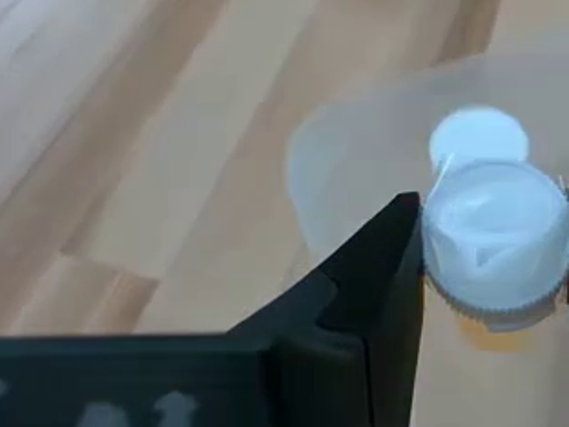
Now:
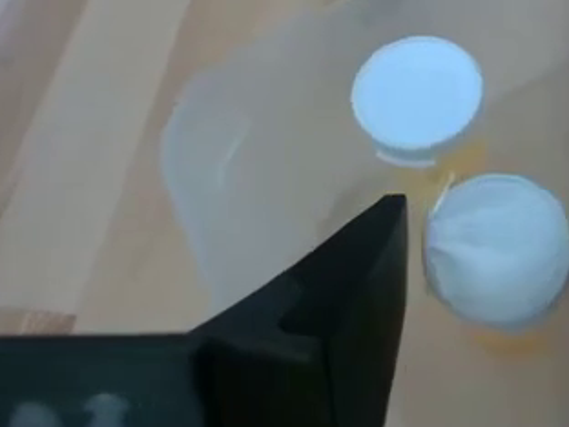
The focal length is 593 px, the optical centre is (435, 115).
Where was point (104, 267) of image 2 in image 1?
[188, 250]
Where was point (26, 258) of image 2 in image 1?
[124, 231]
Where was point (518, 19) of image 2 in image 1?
[560, 112]
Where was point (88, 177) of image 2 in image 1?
[186, 176]
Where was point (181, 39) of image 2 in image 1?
[280, 78]
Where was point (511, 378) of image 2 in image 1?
[510, 402]
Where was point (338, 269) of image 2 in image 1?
on the gripper
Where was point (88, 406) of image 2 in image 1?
on the gripper
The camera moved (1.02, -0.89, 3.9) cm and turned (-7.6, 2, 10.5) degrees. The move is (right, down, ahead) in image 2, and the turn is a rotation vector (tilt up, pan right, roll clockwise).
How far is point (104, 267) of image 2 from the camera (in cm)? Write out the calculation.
In image 1: (188, 250)
Lens distortion: small
With the camera's turn undone = (188, 250) rotated by (7.6, -2, -10.5) degrees = (192, 215)
Parallax in x = 192 - 104 = 88 px
Pixels from centre = 192 - 435 = -243 px
Depth = (focal length * move right - pixels from centre * move ahead) / parallax = (593 * 1.02 - (-243) * 3.9) / 88 = (604.86 - (-947.7)) / 88 = 1552.56 / 88 = 17.6 cm
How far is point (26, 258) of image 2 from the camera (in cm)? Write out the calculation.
In image 1: (124, 231)
Lens distortion: too large to triangulate
Estimated depth ≈ 18.1 cm
